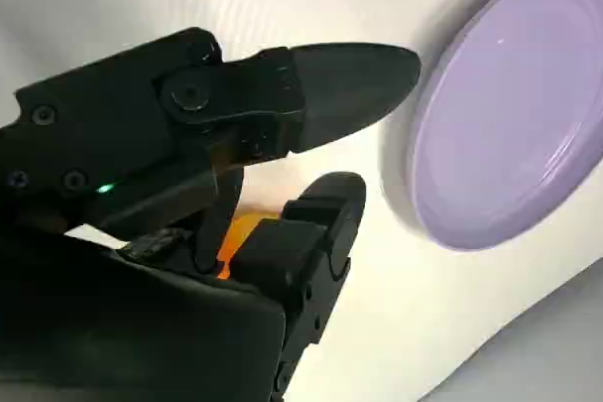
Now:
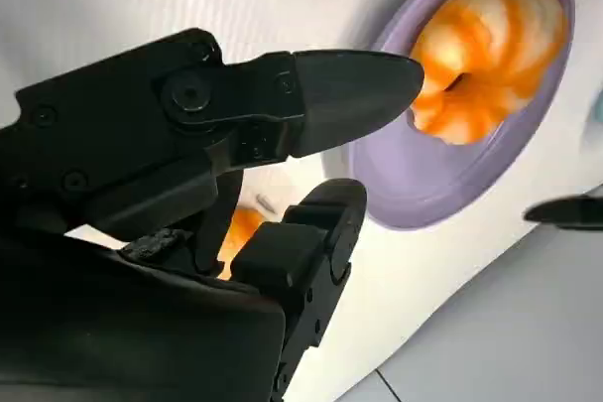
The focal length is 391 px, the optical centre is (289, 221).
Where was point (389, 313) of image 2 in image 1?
[437, 340]
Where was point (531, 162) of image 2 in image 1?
[598, 186]
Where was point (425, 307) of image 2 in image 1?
[475, 338]
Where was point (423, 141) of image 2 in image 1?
[488, 153]
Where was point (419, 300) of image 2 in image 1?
[469, 329]
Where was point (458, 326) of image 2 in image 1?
[511, 361]
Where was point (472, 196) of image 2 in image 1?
[536, 216]
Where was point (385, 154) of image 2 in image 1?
[446, 166]
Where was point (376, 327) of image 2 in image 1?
[422, 354]
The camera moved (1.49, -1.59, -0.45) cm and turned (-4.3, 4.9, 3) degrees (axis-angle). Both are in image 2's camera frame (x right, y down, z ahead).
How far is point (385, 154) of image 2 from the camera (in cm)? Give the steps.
Same point in image 1: (446, 166)
Lens distortion: small
Corrected for the turn = (446, 166) rotated by (4.3, -4.9, -3) degrees = (406, 131)
Disparity in y = 131 - 154 = -23 px
Pixels from centre = 131 - 221 = -90 px
Depth = (focal length * move down - pixels from centre * move ahead) / disparity = (391 * (-1.59) - (-90) * (-0.45)) / (-23) = (-621.69 - 40.5) / (-23) = -662.19 / (-23) = 28.8 cm
